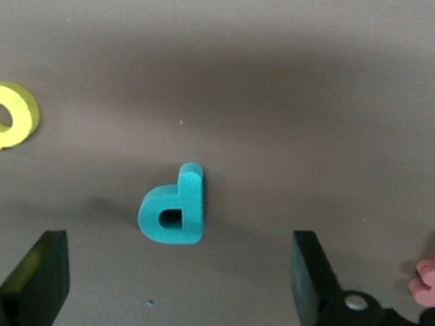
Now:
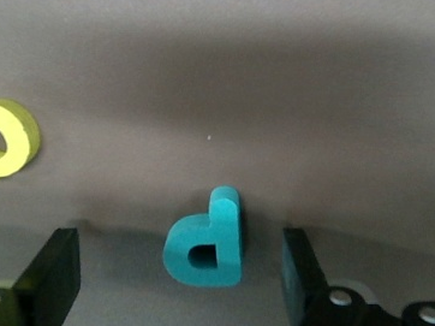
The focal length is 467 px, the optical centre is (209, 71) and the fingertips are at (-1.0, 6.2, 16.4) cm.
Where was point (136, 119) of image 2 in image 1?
[122, 104]
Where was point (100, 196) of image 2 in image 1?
[87, 166]
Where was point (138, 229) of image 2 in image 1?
[117, 193]
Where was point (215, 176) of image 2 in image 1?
[184, 153]
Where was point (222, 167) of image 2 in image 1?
[190, 147]
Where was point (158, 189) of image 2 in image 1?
[136, 162]
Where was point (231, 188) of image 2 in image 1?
[197, 164]
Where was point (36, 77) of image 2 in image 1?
[40, 65]
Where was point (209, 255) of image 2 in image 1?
[176, 218]
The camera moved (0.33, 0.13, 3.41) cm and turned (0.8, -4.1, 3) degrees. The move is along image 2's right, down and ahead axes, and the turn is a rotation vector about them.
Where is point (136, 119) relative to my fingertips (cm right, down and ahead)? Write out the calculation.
In image 1: (122, 104)
Lens distortion: small
With the camera's turn undone = (122, 104) rotated by (-0.8, 4.1, -3) degrees = (158, 114)
Parallax in x = 158 - 136 = 22 px
Pixels from centre = 158 - 209 = -51 px
Depth = (focal length * move right - pixels from centre * move ahead) / parallax = (467 * 0.33 - (-51) * 3.41) / 22 = (154.11 - (-173.91)) / 22 = 328.02 / 22 = 14.9 cm
Right of the camera = (x - centre x) * depth / focal length = (136 - 209) * 14.9 / 467 = -2.3 cm
Down from the camera = (y - centre y) * depth / focal length = (119 - 71) * 14.9 / 467 = 1.5 cm
Offset = (right, down, depth) - fingertips = (-2.3, 1.5, 14.9) - (-1.0, 6.2, 16.4) = (-1.3, -4.7, -1.5) cm
Between the fingers? no
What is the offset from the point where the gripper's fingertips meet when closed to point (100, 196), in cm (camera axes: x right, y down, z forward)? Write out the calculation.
In image 1: (87, 166)
Lens distortion: small
With the camera's turn undone = (87, 166) rotated by (-0.8, 4.1, -3) degrees = (127, 177)
Parallax in x = 127 - 100 = 27 px
Pixels from centre = 127 - 209 = -82 px
Depth = (focal length * move right - pixels from centre * move ahead) / parallax = (467 * 0.33 - (-82) * 3.41) / 27 = (154.11 - (-279.62)) / 27 = 433.73 / 27 = 16.1 cm
Right of the camera = (x - centre x) * depth / focal length = (100 - 209) * 16.1 / 467 = -3.8 cm
Down from the camera = (y - centre y) * depth / focal length = (196 - 71) * 16.1 / 467 = 4.3 cm
Offset = (right, down, depth) - fingertips = (-3.8, 4.3, 16.1) - (-1.0, 6.2, 16.4) = (-2.8, -1.9, -0.3) cm
Between the fingers? no
